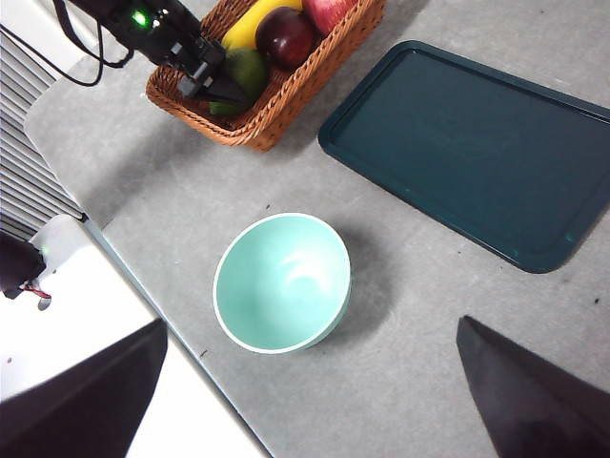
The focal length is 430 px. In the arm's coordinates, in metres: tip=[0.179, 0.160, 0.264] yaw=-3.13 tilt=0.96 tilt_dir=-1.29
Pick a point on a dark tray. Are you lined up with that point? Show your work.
Dark tray: pixel (467, 143)
Where the gripper would land if lowered straight down: (425, 426)
Gap right in the picture ~ 0.071 m
Gap up in the picture ~ 0.238 m
Picture right, in the arm's axes = (cos(yaw), sin(yaw)) = (cos(-3.13), sin(-3.13)) = (-1.000, -0.012)
Picture up, in the arm's axes = (-sin(yaw), cos(yaw)) = (0.012, -1.000)
Move = gap right * picture right + gap up * picture up = 0.071 * (-1.000, -0.012) + 0.238 * (0.012, -1.000) = (-0.068, -0.239) m
Goal = tip + move = (0.179, 0.160) + (-0.068, -0.239) = (0.111, -0.079) m
Distance to move = sqrt((-0.068)**2 + (-0.239)**2) = 0.248 m
Lined up (within 0.02 m)? 0.248 >= 0.02, so no
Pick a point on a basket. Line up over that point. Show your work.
Basket: pixel (277, 118)
Where the gripper would land if lowered straight down: (425, 426)
Gap right in the picture ~ -0.107 m
Gap up in the picture ~ 0.290 m
Picture right, in the arm's axes = (cos(yaw), sin(yaw)) = (cos(-3.13), sin(-3.13)) = (-1.000, -0.012)
Picture up, in the arm's axes = (-sin(yaw), cos(yaw)) = (0.012, -1.000)
Move = gap right * picture right + gap up * picture up = -0.107 * (-1.000, -0.012) + 0.290 * (0.012, -1.000) = (0.110, -0.289) m
Goal = tip + move = (0.179, 0.160) + (0.110, -0.289) = (0.289, -0.129) m
Distance to move = sqrt(0.110**2 + (-0.289)**2) = 0.309 m
Already lined up (within 0.02 m)? 0.309 >= 0.02, so no
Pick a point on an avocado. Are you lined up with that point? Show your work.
Avocado: pixel (246, 70)
Where the gripper would land if lowered straight down: (425, 426)
Gap right in the picture ~ -0.134 m
Gap up in the picture ~ 0.345 m
Picture right, in the arm's axes = (cos(yaw), sin(yaw)) = (cos(-3.13), sin(-3.13)) = (-1.000, -0.012)
Picture up, in the arm's axes = (-sin(yaw), cos(yaw)) = (0.012, -1.000)
Move = gap right * picture right + gap up * picture up = -0.134 * (-1.000, -0.012) + 0.345 * (0.012, -1.000) = (0.138, -0.343) m
Goal = tip + move = (0.179, 0.160) + (0.138, -0.343) = (0.317, -0.183) m
Distance to move = sqrt(0.138**2 + (-0.343)**2) = 0.370 m
Lined up (within 0.02 m)? 0.370 >= 0.02, so no
